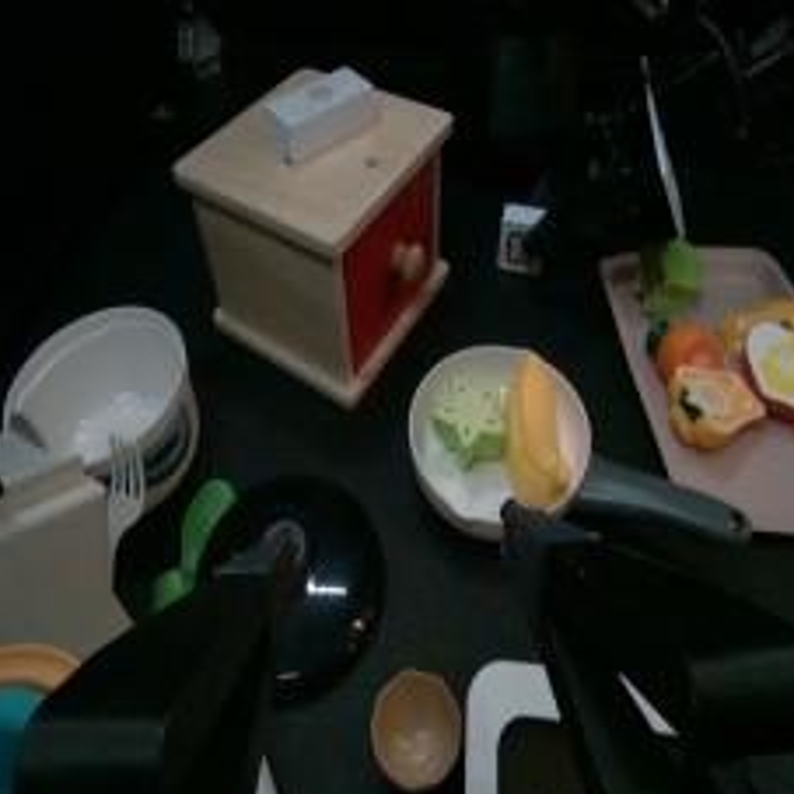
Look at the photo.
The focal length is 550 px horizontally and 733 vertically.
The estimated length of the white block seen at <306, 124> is 7.6 cm.
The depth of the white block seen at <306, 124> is 37.4 cm.
